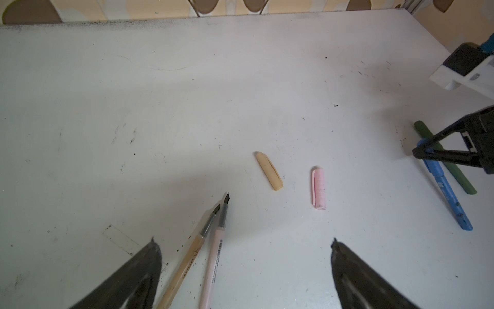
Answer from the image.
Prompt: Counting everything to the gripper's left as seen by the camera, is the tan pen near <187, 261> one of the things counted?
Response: yes

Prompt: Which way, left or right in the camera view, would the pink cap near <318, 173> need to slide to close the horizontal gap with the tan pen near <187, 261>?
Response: left

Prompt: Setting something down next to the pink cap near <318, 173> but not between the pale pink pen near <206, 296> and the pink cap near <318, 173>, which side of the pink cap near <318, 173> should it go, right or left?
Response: right

